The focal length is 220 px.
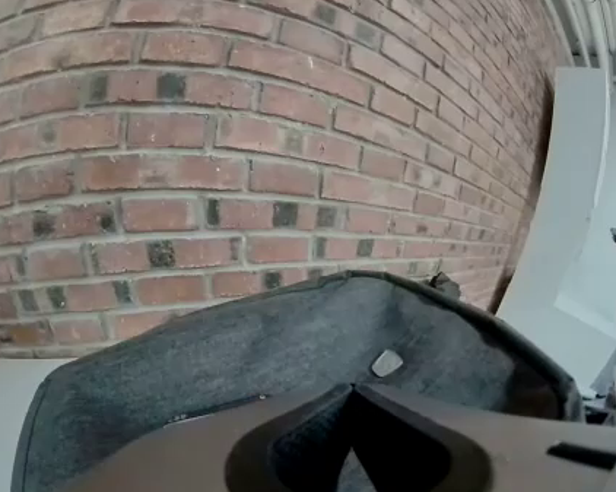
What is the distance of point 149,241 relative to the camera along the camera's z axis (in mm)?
302

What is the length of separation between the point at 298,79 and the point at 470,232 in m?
0.67

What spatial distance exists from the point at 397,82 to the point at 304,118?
8.58 inches

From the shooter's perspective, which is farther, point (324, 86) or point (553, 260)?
point (553, 260)

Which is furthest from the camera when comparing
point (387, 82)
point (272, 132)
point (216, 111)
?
point (387, 82)

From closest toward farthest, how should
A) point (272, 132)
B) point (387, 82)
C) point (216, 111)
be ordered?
point (216, 111) < point (272, 132) < point (387, 82)

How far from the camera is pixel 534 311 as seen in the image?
2.235 feet

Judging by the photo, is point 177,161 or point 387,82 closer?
point 177,161

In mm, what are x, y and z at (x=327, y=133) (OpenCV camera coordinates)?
(28, -190, 357)

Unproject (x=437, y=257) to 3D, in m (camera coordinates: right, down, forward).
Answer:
(0.377, 0.027, 0.577)

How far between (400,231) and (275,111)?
0.36 meters

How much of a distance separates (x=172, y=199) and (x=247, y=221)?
11.3 cm

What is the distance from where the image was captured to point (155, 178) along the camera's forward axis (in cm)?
28.4

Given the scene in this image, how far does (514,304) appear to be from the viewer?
0.78 metres

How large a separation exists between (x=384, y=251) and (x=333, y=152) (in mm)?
246

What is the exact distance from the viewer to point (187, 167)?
29.7 cm

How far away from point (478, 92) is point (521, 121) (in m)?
0.39

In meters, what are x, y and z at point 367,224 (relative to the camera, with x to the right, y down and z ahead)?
(0.120, -0.047, 0.442)

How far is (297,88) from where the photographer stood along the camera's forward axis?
31.7 cm

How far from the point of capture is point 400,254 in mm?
508

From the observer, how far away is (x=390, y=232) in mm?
474

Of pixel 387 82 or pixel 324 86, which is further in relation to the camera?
pixel 387 82

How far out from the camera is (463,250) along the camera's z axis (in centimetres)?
63.1
